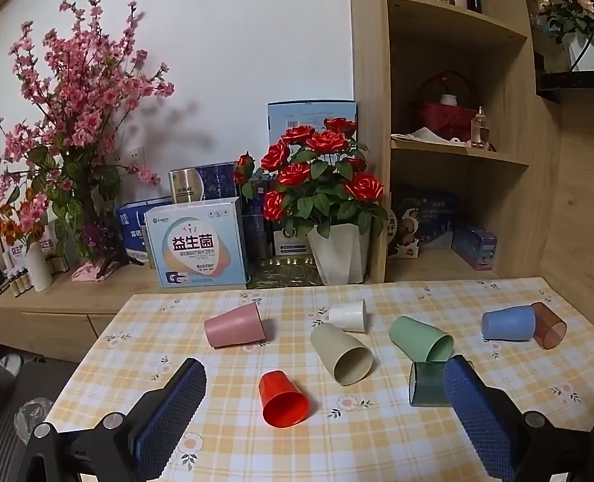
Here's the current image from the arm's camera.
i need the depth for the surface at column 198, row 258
80 centimetres

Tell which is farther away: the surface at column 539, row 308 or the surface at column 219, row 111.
the surface at column 219, row 111

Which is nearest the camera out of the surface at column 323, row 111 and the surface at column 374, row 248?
the surface at column 374, row 248

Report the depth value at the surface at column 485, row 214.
83 centimetres

